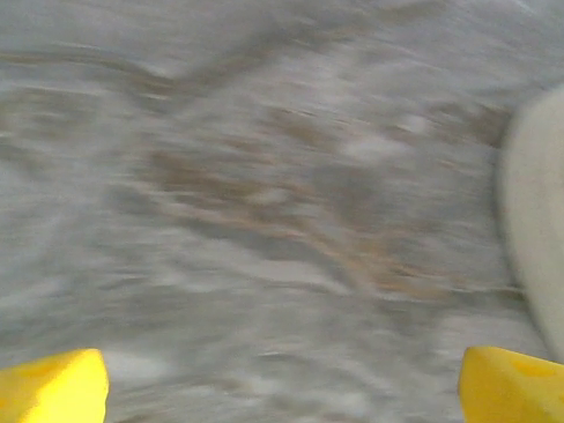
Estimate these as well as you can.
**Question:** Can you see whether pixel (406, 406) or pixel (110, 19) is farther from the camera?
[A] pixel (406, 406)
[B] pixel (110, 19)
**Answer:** [B] pixel (110, 19)

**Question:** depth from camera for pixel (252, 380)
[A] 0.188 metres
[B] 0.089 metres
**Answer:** [A] 0.188 metres

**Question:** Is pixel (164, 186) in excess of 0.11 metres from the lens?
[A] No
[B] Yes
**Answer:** [B] Yes

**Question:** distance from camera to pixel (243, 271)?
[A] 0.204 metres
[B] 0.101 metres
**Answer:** [A] 0.204 metres

